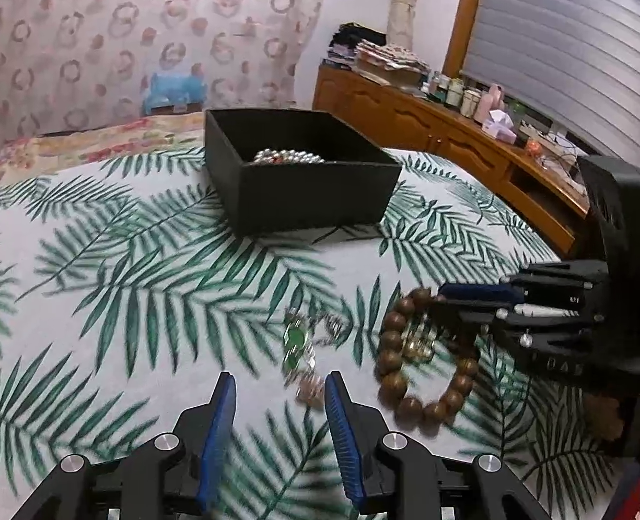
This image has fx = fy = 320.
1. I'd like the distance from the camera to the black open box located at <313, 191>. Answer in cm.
22.0 centimetres
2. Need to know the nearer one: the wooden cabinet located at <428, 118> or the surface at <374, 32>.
The wooden cabinet located at <428, 118>
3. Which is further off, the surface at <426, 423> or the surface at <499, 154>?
The surface at <499, 154>
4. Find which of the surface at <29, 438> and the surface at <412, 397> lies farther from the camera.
The surface at <412, 397>
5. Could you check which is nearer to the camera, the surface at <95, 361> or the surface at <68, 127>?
The surface at <95, 361>
